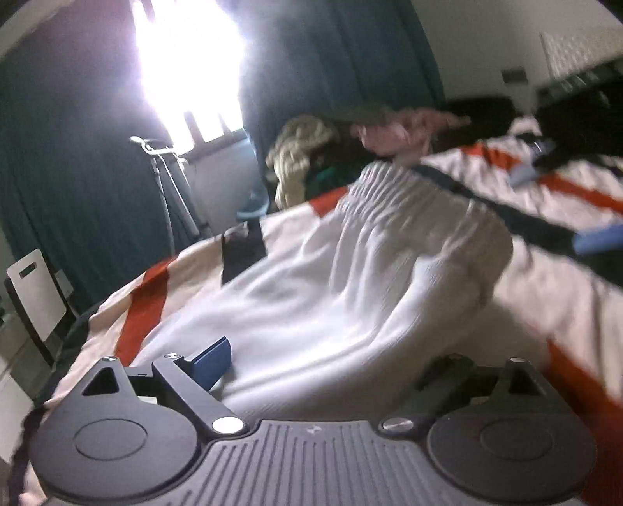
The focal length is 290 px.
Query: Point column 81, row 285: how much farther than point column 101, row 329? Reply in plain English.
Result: Point column 81, row 285 is farther by 3.2 feet.
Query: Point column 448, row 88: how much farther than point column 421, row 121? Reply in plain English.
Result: Point column 448, row 88 is farther by 1.0 feet.
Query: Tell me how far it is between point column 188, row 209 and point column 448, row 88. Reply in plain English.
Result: roughly 6.1 feet
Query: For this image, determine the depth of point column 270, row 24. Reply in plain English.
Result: Looks like 4.1 feet.
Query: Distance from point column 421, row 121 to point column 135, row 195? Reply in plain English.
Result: My estimate is 5.2 feet.
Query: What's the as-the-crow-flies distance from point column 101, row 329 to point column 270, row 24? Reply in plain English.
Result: About 5.7 feet.
